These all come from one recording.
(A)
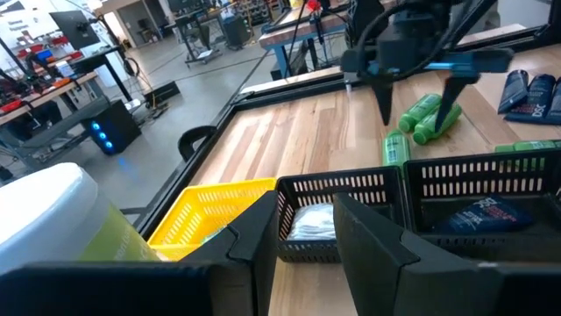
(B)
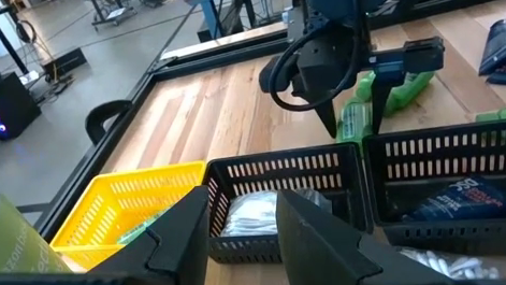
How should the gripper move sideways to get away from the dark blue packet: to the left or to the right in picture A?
left

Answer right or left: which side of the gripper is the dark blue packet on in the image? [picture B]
right

